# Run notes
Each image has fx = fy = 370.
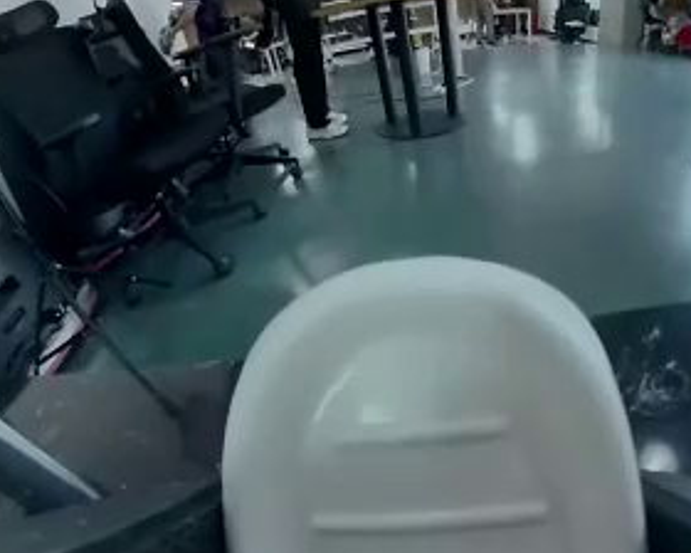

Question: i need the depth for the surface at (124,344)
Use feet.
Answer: 4.1 feet.

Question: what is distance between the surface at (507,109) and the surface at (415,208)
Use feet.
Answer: 4.8 feet.

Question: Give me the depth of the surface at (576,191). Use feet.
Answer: 4.3 feet.

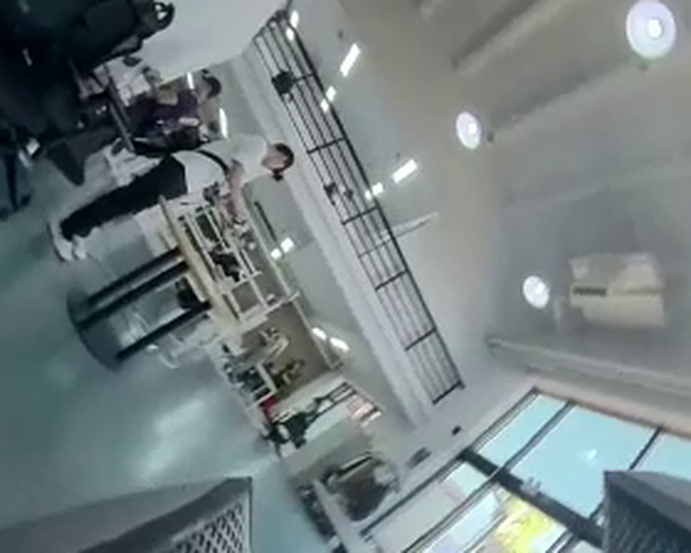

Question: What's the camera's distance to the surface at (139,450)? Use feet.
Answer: 6.3 feet.

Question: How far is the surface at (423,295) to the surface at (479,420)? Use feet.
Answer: 8.7 feet.

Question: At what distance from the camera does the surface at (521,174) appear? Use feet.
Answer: 20.8 feet.

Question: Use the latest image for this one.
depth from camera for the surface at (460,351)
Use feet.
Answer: 24.3 feet.

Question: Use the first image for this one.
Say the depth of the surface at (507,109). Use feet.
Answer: 7.5 feet.

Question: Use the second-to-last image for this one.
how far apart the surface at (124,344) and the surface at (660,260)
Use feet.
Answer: 5.9 feet.

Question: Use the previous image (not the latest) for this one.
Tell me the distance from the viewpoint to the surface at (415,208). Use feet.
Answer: 4.8 feet.

